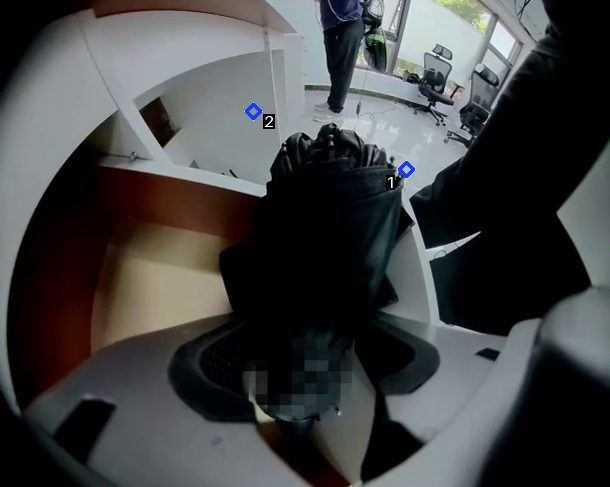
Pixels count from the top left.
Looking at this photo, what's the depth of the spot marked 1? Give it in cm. about 110.2 cm
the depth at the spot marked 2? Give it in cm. about 42.4 cm
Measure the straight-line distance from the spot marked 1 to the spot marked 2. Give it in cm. about 130.5 cm
